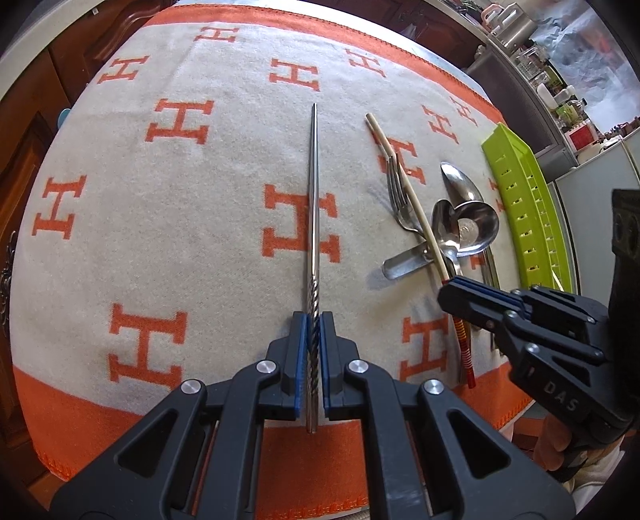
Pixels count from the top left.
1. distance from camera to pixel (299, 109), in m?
Approximately 0.170 m
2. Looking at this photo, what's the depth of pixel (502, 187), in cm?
Approximately 23.7 cm
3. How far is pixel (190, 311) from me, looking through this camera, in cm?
Approximately 11.3 cm
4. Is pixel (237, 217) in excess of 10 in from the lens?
No
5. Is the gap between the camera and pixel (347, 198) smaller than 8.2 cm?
No
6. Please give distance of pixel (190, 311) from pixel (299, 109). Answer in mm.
Approximately 162 mm
